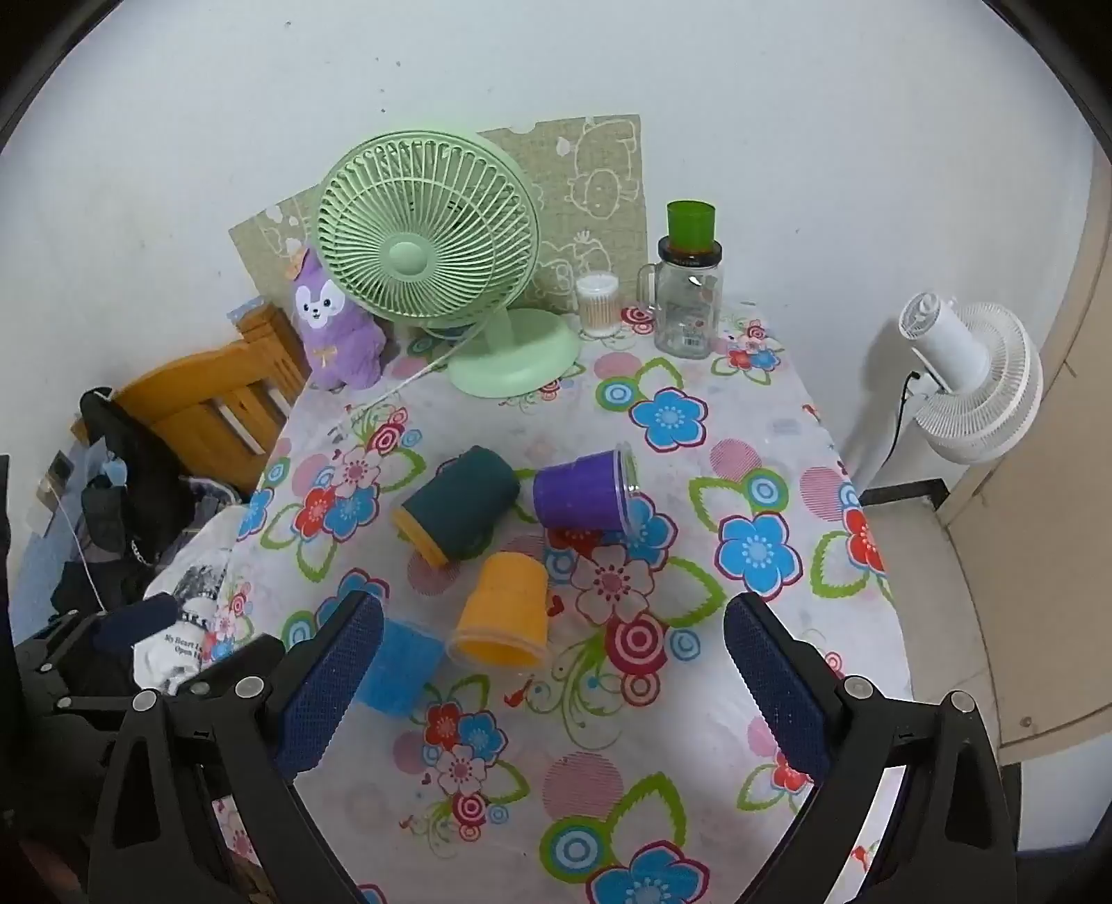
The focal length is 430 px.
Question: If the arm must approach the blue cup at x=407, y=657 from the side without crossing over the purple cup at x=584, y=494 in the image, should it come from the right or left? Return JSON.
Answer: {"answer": "left"}

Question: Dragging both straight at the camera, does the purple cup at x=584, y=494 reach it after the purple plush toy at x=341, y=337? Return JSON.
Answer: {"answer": "no"}

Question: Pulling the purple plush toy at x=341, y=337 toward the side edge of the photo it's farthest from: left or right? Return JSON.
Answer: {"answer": "right"}

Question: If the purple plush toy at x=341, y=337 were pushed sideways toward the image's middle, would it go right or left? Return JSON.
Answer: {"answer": "right"}

